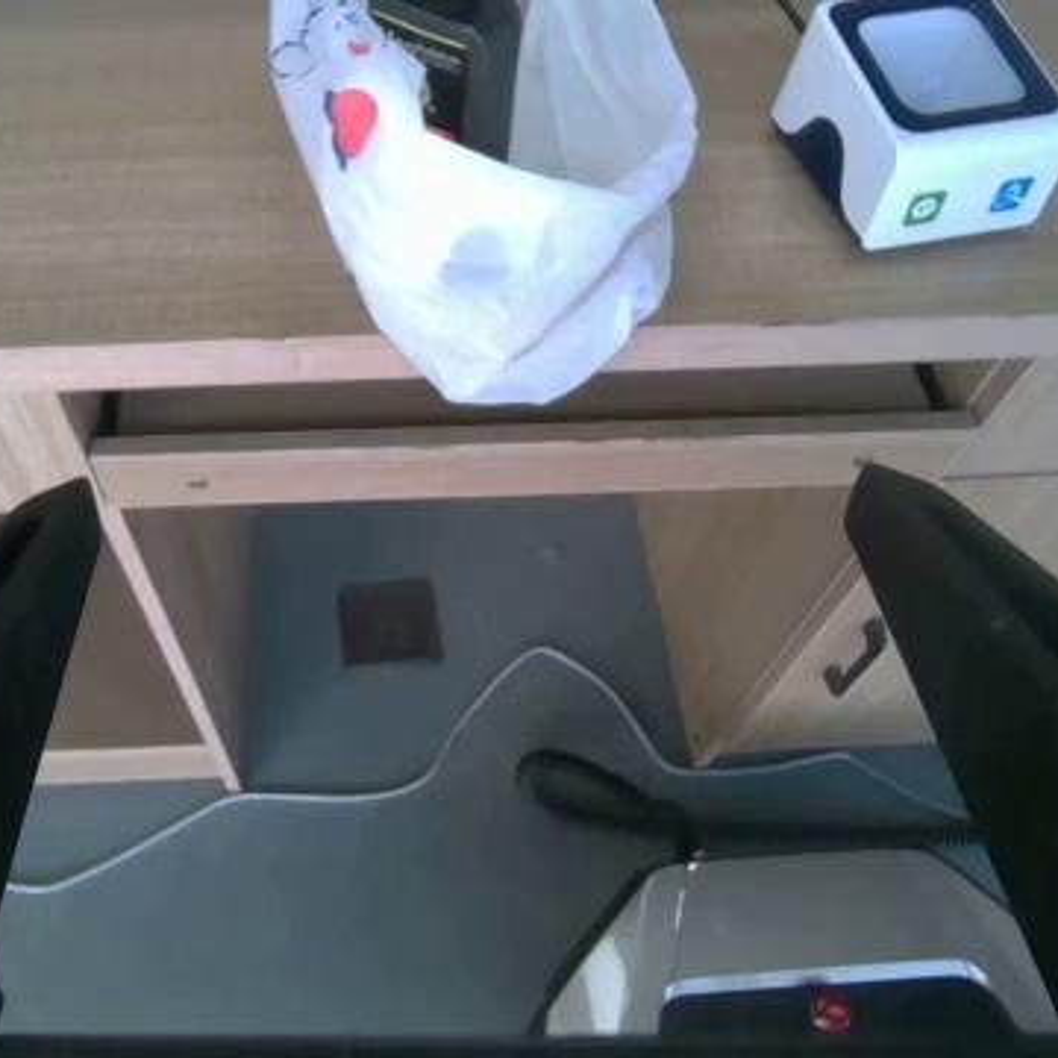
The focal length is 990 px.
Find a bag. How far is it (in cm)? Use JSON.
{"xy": [506, 254], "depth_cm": 37.0}
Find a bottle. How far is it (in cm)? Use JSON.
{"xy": [468, 116], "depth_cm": 43.9}
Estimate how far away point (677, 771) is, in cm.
108.3
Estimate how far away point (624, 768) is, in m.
1.083
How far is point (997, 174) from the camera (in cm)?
45.5
